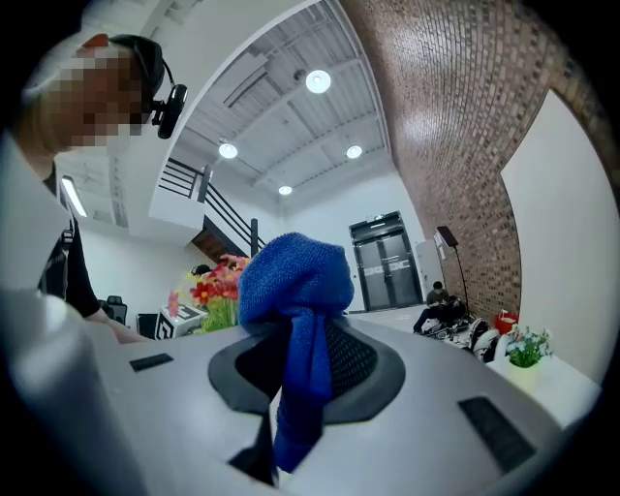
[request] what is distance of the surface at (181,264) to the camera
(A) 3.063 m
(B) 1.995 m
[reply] A
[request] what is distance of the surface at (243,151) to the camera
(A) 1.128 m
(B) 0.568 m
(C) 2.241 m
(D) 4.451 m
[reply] D
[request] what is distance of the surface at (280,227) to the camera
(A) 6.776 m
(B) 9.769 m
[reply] A
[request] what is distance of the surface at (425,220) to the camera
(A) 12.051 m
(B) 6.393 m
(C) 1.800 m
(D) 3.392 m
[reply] D
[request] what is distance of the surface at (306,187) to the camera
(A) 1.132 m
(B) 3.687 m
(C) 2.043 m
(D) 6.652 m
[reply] D
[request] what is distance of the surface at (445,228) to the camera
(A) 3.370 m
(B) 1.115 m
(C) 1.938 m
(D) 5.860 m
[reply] C
